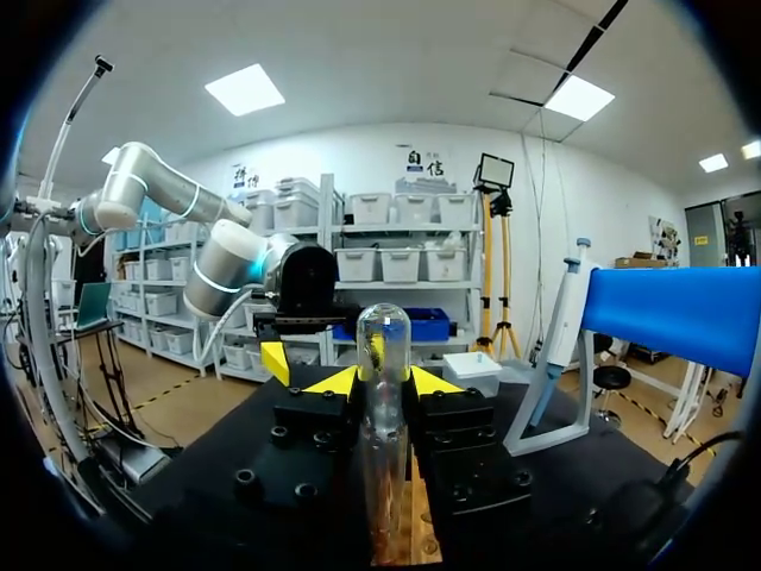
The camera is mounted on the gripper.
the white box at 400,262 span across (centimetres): 25
